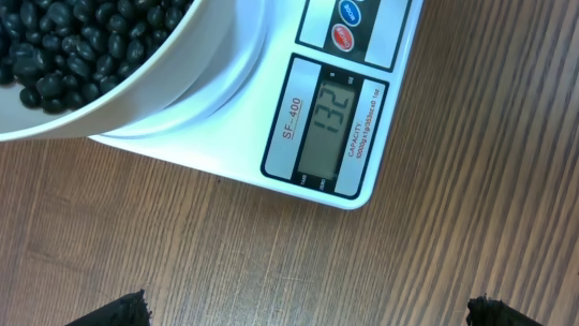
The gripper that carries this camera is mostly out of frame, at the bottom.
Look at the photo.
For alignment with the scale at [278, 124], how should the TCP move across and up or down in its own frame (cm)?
In the gripper's own frame, pointing the fingers straight at the scale at [278, 124] calls for a shift of 2.1 centimeters to the left and 2.2 centimeters up.
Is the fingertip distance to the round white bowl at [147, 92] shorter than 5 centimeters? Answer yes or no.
No
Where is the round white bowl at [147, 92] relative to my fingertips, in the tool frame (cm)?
You'd move 5.7 centimeters to the left, 5.1 centimeters up and 4.9 centimeters forward.
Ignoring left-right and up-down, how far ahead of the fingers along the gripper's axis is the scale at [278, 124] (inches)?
4.4 inches forward.
